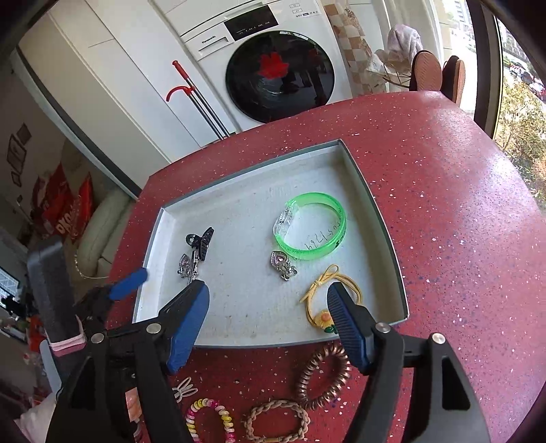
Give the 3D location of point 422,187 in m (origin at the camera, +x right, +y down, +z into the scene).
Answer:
(0.175, -0.051, 0.185)

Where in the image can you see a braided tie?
[276,423]

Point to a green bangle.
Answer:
(311, 227)

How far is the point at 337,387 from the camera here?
11.9cm

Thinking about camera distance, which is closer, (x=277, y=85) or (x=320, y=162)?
(x=320, y=162)

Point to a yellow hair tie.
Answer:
(324,296)

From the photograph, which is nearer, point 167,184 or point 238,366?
point 238,366

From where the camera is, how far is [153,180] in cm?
48.4

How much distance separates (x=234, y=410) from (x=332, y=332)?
0.405 ft

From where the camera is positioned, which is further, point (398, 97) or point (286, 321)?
point (398, 97)

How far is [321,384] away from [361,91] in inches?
46.29

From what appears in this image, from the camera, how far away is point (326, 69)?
698mm

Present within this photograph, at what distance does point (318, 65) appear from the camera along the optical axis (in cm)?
68.5

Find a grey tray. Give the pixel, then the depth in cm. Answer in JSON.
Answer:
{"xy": [389, 245], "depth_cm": 14.3}

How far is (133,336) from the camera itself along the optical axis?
0.066 metres

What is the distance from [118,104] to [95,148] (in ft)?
0.915

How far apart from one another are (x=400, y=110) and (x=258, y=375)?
1.396 ft

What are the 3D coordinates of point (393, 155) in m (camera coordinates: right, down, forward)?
(0.164, -0.101, 0.223)

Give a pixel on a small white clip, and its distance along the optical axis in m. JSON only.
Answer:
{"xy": [184, 388], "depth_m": 0.172}

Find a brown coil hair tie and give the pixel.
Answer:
(322, 375)

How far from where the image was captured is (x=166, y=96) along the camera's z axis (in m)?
0.801

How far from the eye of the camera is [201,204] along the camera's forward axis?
30.6cm

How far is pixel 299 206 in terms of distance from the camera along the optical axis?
23.2 cm
